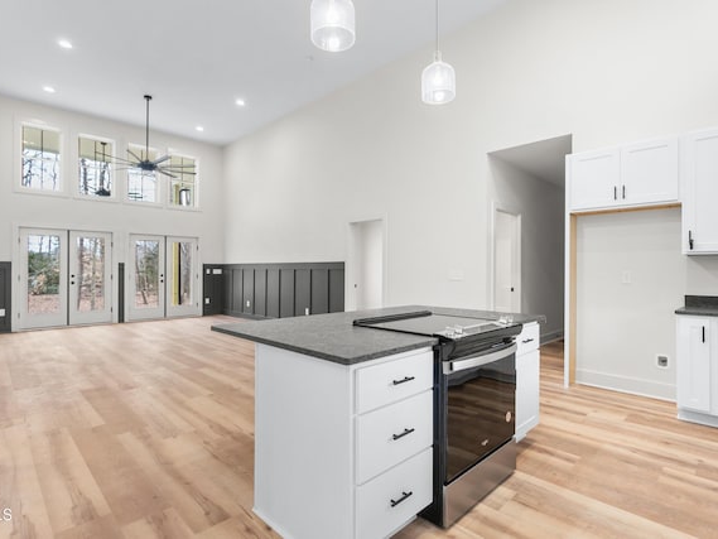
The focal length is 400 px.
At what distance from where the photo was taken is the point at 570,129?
158 inches

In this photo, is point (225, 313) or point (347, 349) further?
point (225, 313)

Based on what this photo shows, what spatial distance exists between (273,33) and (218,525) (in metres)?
5.45

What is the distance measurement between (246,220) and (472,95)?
5.96 m

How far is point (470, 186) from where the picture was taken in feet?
16.1

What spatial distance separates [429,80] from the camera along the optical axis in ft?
9.04

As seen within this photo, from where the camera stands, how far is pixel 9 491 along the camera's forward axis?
2.13 metres

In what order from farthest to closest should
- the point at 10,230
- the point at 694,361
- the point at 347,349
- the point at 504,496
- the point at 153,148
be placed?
the point at 153,148
the point at 10,230
the point at 694,361
the point at 504,496
the point at 347,349

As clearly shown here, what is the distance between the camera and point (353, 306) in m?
6.65

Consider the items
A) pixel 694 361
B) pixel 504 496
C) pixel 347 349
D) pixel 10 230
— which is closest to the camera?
pixel 347 349

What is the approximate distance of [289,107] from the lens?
766 cm

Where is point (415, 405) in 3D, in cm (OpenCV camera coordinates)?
(24, 58, 169)

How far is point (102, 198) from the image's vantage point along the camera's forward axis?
8359 mm

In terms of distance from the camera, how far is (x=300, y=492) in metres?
1.66

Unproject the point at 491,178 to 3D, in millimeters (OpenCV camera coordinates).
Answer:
(1613, -1104, 4775)

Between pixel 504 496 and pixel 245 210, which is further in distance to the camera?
pixel 245 210

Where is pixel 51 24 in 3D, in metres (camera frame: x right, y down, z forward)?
(-3.85, -3.07, 5.14)

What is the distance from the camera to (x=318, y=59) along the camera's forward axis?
19.3ft

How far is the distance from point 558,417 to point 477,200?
2665 mm

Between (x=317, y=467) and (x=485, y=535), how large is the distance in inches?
32.3

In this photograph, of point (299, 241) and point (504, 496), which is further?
point (299, 241)

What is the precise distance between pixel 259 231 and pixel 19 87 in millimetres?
4578

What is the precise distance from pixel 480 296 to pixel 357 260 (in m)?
2.48
